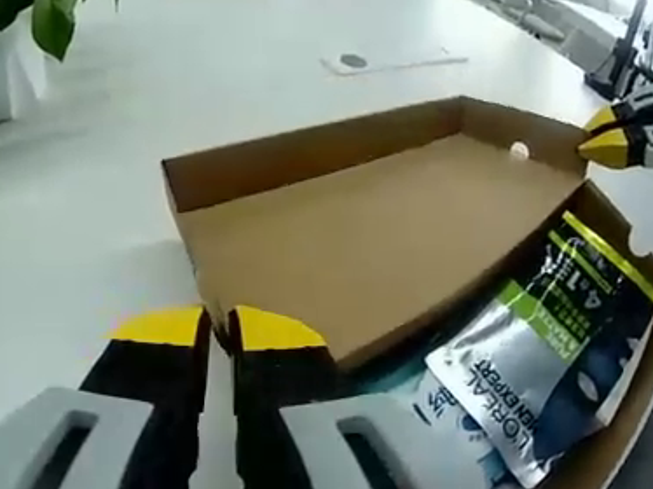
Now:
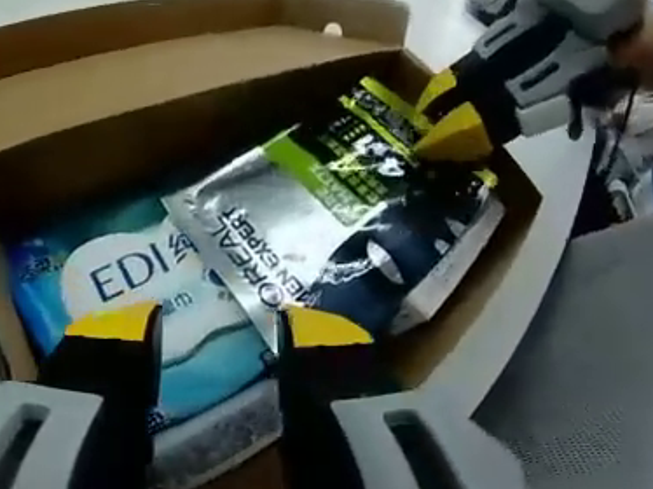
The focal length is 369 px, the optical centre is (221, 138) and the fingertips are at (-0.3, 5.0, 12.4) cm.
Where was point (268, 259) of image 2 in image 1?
[510, 399]
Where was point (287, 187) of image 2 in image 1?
[522, 335]
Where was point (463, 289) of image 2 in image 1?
[629, 394]
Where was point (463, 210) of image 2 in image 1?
[639, 328]
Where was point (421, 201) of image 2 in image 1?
[612, 327]
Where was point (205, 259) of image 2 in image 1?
[461, 408]
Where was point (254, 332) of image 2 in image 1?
[497, 460]
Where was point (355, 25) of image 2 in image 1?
[540, 146]
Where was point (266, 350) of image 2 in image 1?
[498, 470]
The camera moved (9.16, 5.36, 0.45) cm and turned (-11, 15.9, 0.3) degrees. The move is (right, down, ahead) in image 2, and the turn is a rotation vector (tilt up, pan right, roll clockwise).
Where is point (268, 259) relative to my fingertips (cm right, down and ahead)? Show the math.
Match in image 1: (510, 399)
Lens distortion: too large to triangulate
Depth ≈ 16.6 cm
Right of the camera ≈ 2.2 cm
Down from the camera ≈ 5.7 cm
From the fingertips = (right, down, depth) - fingertips = (2.2, 5.7, 16.6) - (-0.3, 5.0, 12.4) = (2.5, 0.7, 4.2) cm
Between the fingers? no
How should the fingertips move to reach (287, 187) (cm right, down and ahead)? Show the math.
Match in image 1: (522, 335)
Lens distortion: too large to triangulate
Depth ≈ 18.8 cm
Right of the camera = (x - centre x) × depth / focal length = (287 - 221) × 18.8 / 369 = 3.4 cm
Down from the camera = (y - centre y) × depth / focal length = (187 - 138) × 18.8 / 369 = 2.5 cm
From the fingertips = (right, down, depth) - fingertips = (3.4, 2.5, 18.8) - (-0.3, 5.0, 12.4) = (3.7, -2.5, 6.4) cm
Between the fingers? no
